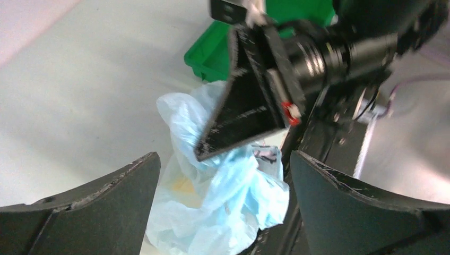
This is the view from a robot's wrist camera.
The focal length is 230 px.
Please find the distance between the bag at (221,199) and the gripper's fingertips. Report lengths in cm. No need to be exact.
6 cm
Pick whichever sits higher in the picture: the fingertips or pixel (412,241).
the fingertips
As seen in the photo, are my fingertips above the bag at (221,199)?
yes
